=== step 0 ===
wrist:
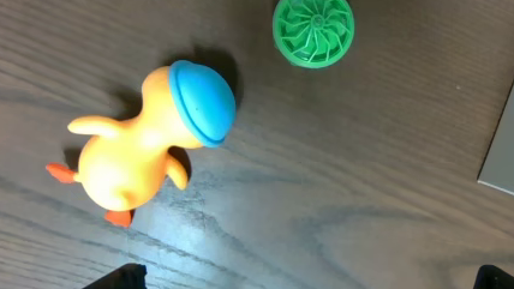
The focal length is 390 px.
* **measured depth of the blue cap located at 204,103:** 8.7 inches
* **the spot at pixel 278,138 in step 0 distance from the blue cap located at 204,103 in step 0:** 2.7 inches
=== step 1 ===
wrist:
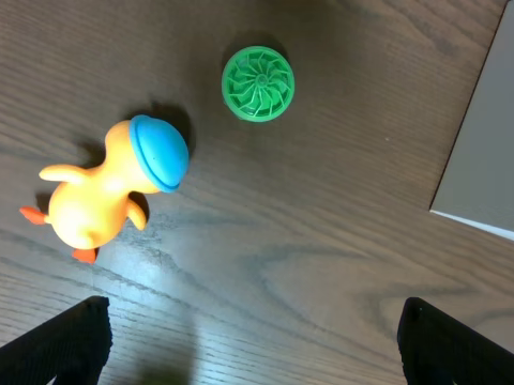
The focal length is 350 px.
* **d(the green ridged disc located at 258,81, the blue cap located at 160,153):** 3.3 inches
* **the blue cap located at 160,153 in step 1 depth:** 8.5 inches
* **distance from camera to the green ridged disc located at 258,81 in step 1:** 9.4 inches
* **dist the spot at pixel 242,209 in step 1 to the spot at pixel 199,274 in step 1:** 2.5 inches
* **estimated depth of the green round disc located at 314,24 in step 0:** 9.3 inches
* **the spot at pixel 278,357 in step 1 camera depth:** 11.7 inches
